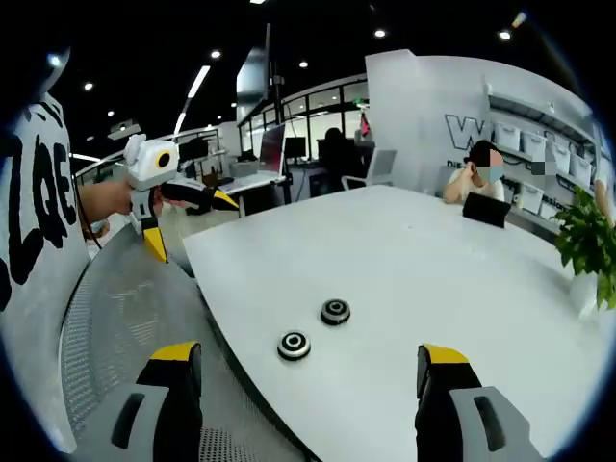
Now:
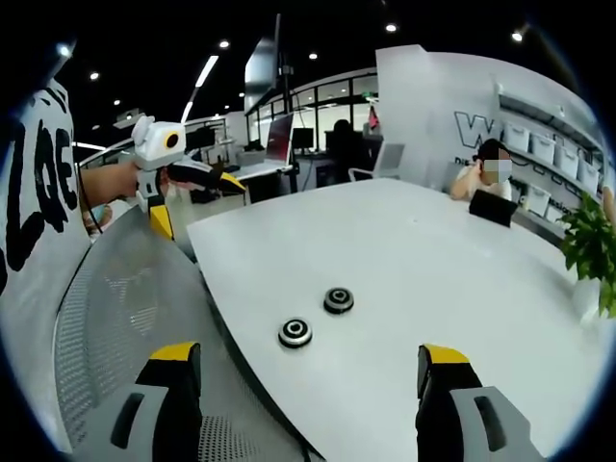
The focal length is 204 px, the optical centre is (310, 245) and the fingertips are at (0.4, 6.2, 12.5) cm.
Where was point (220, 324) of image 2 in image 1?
[219, 338]
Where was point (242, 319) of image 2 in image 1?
[240, 332]
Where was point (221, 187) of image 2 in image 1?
[215, 204]
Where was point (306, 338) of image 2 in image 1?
[305, 350]
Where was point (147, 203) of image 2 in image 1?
[141, 225]
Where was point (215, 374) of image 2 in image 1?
[215, 385]
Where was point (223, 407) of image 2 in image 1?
[224, 417]
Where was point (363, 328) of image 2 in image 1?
[360, 338]
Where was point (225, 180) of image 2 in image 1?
[219, 198]
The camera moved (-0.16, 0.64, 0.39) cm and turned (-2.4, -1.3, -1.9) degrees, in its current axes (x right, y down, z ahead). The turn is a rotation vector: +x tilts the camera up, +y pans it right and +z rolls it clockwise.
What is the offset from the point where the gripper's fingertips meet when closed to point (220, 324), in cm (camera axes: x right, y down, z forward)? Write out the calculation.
Match in image 1: (219, 338)
Lens distortion: too large to triangulate
Depth by eye: about 27.5 cm
Right of the camera: about -13.7 cm
Down from the camera: about 12.1 cm
Offset = (right, down, depth) - fingertips = (-13.7, 12.1, 27.5) - (0.4, 6.2, 12.5) = (-14.1, 5.9, 15.0) cm
Between the fingers? no
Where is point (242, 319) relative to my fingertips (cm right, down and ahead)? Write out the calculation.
Match in image 1: (240, 332)
Lens distortion: too large to triangulate
Depth by eye: about 27.4 cm
Right of the camera: about -10.0 cm
Down from the camera: about 10.8 cm
Offset = (right, down, depth) - fingertips = (-10.0, 10.8, 27.4) - (0.4, 6.2, 12.5) = (-10.4, 4.6, 14.9) cm
Between the fingers? no
